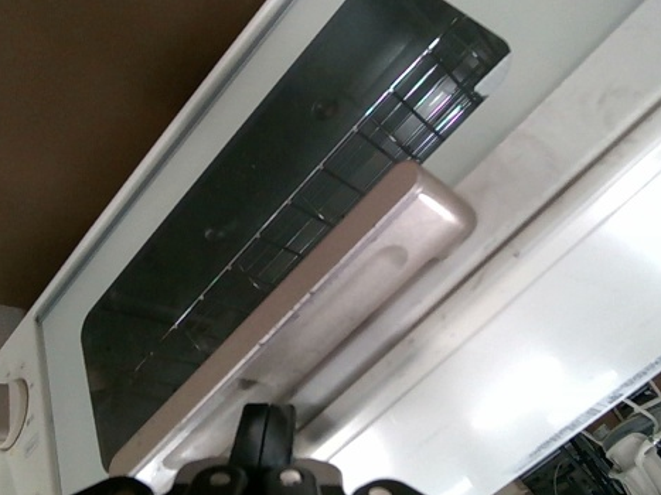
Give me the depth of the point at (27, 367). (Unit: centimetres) 28.8 centimetres from the camera.
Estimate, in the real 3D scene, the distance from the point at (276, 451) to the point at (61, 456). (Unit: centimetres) Around 17.1 centimetres.
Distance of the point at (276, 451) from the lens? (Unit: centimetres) 12.2 centimetres.
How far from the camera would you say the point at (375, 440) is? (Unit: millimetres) Estimated at 174 millimetres.
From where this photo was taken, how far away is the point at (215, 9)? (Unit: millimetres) About 265 millimetres from the camera.
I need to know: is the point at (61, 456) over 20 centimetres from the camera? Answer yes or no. yes
